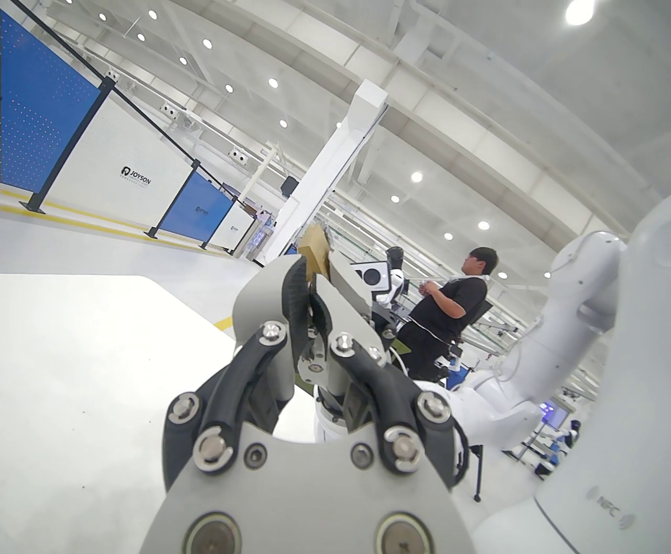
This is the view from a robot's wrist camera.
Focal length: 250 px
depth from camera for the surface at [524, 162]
Estimated at 5.25m.
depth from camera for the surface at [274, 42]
Estimated at 5.60m.
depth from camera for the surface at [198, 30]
Estimated at 5.64m.
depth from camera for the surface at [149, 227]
Estimated at 3.34m.
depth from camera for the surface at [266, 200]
Estimated at 6.79m.
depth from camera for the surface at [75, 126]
Estimated at 1.79m.
